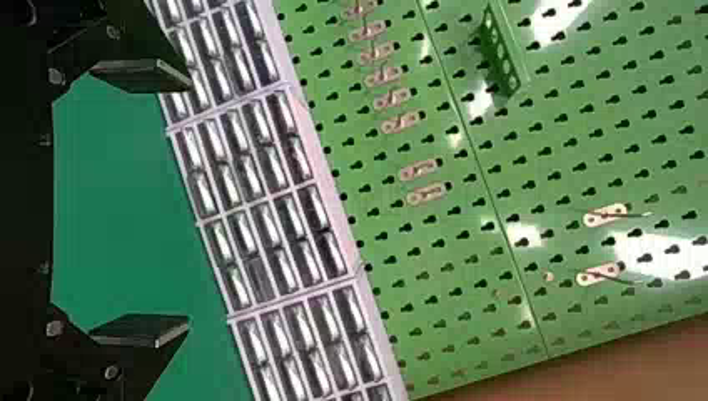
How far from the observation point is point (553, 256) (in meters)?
0.68

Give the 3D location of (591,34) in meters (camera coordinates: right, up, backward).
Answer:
(0.450, 0.323, -0.679)

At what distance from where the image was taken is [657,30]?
0.67 m

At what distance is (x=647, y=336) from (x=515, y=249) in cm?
29.2

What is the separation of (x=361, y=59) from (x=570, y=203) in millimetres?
493

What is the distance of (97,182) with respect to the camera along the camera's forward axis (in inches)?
17.44

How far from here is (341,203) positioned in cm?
71.4

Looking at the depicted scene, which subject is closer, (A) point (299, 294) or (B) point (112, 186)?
(B) point (112, 186)

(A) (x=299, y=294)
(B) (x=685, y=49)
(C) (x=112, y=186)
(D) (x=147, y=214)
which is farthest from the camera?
(B) (x=685, y=49)

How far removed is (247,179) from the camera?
1.922 ft

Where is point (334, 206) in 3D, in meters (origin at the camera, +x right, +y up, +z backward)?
(-0.037, -0.004, -0.633)

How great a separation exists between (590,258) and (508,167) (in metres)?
0.23

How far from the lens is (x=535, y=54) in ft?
2.27

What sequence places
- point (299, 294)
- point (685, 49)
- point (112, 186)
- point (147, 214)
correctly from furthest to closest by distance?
1. point (685, 49)
2. point (299, 294)
3. point (147, 214)
4. point (112, 186)

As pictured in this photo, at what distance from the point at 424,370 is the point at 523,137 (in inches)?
19.33

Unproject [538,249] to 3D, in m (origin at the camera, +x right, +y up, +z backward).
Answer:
(0.349, -0.088, -0.686)

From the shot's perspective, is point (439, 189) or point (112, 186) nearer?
point (112, 186)

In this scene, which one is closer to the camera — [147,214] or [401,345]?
[147,214]

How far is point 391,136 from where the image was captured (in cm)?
71.8

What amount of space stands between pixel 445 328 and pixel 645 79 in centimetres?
60.3

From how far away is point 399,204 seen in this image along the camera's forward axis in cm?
72.9

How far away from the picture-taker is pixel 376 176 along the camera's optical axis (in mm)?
721

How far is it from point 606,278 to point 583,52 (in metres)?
0.43
